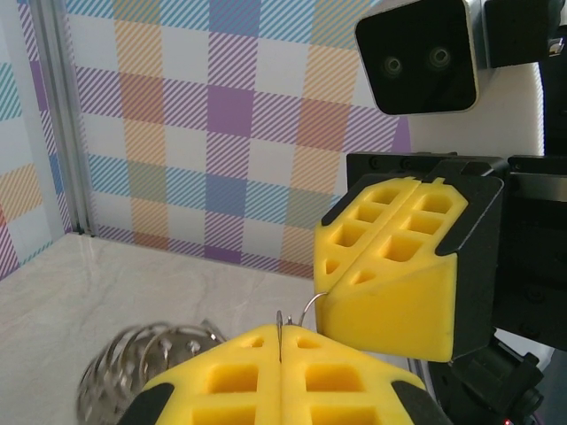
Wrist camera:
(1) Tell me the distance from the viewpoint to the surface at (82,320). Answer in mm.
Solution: 547
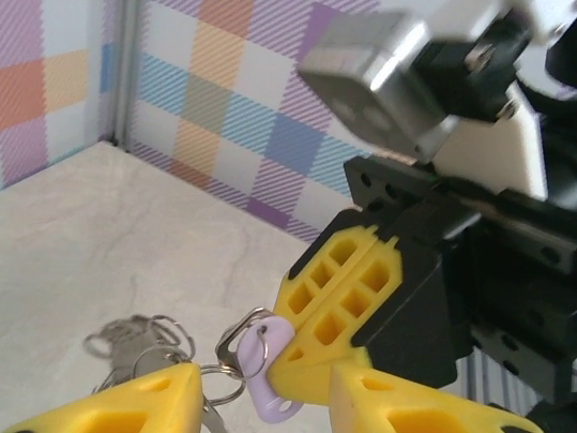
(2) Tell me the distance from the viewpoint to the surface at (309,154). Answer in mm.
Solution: 727
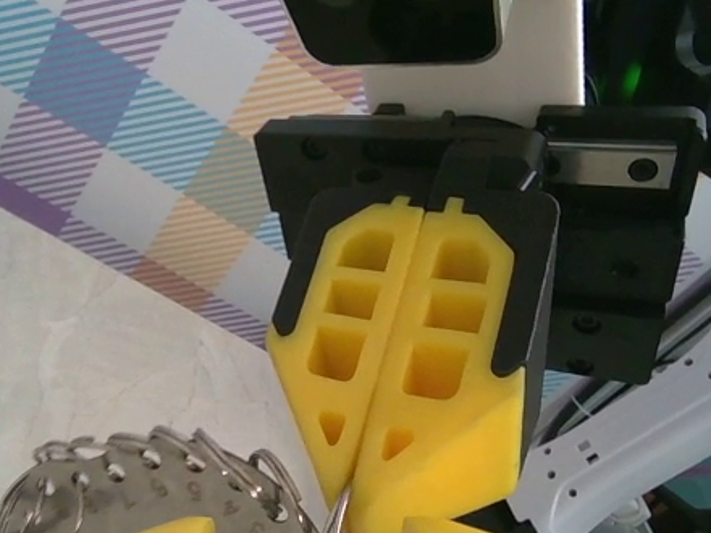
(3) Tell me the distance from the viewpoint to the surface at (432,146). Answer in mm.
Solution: 146
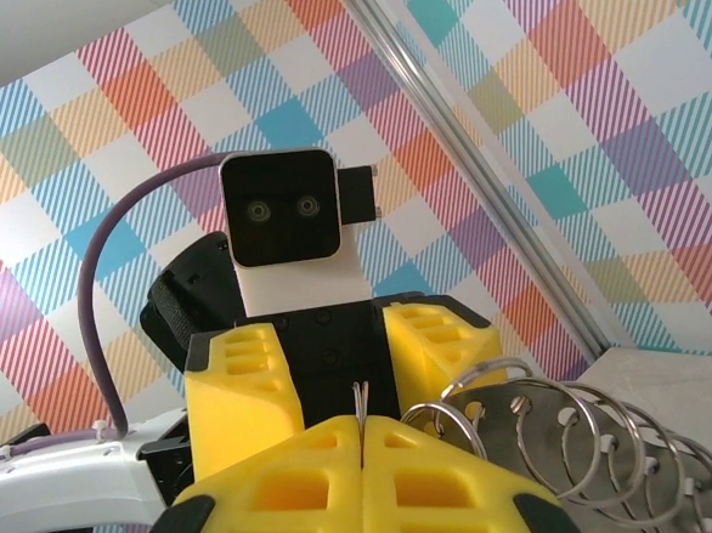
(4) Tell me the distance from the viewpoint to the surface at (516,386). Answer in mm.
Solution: 120
